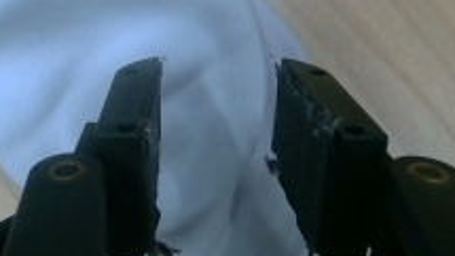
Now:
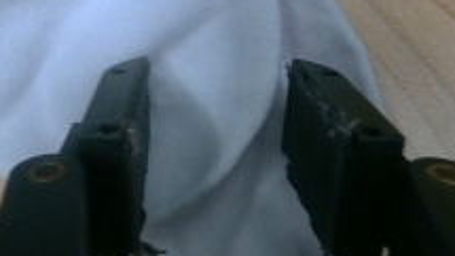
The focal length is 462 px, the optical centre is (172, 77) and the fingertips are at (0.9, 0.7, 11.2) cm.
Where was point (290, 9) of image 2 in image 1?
[272, 59]
